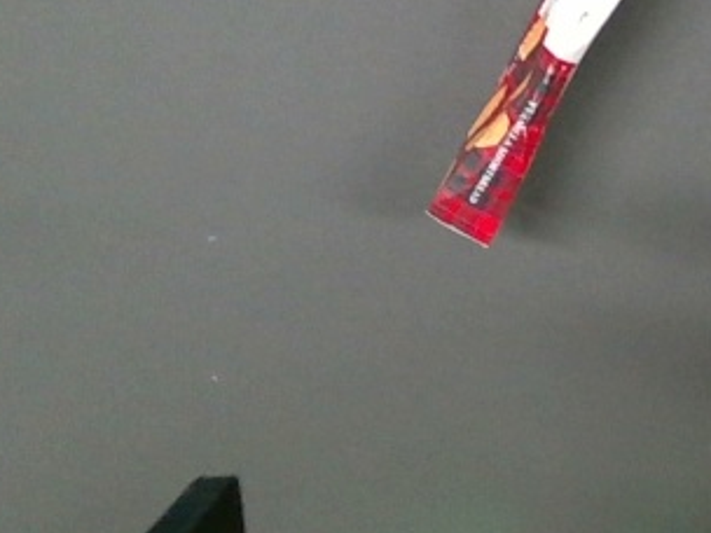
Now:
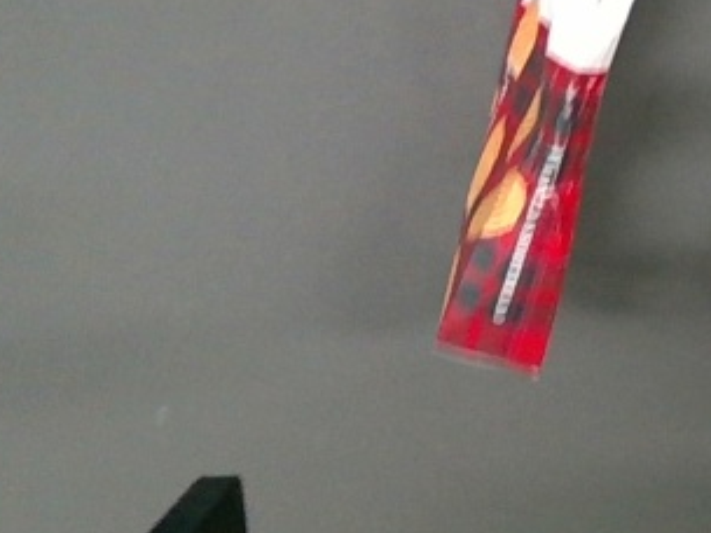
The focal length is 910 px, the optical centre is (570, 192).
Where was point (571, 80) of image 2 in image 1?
[553, 62]
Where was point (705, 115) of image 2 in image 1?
[641, 119]
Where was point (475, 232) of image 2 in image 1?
[471, 145]
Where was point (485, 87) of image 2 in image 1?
[501, 62]
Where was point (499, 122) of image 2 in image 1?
[503, 86]
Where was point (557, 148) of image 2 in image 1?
[533, 103]
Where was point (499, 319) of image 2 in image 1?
[473, 200]
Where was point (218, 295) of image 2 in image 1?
[280, 161]
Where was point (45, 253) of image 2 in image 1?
[169, 101]
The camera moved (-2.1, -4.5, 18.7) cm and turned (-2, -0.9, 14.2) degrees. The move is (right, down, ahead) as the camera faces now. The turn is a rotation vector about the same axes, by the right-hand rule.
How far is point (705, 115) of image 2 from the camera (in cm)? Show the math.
In image 1: (641, 119)
Lens distortion: small
With the camera's turn undone = (641, 119) rotated by (2, 0.9, -14.2) degrees = (631, 70)
Disparity in x = 631 - 705 = -74 px
Pixels from centre = 631 - 570 = 61 px
Depth = (focal length * move right - pixels from centre * move ahead) / disparity = (910 * (-2.1) - 61 * 18.7) / (-74) = (-1911 - 1140.7) / (-74) = -3051.7 / (-74) = 41.2 cm
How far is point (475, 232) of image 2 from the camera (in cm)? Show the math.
In image 1: (471, 145)
Lens distortion: small
With the camera's turn undone = (471, 145) rotated by (2, 0.9, -14.2) degrees = (473, 138)
Disparity in y = 138 - 232 = -94 px
Pixels from centre = 138 - 192 = -54 px
Depth = (focal length * move down - pixels from centre * move ahead) / disparity = (910 * (-4.5) - (-54) * 18.7) / (-94) = (-4095 - (-1009.8)) / (-94) = -3085.2 / (-94) = 32.8 cm
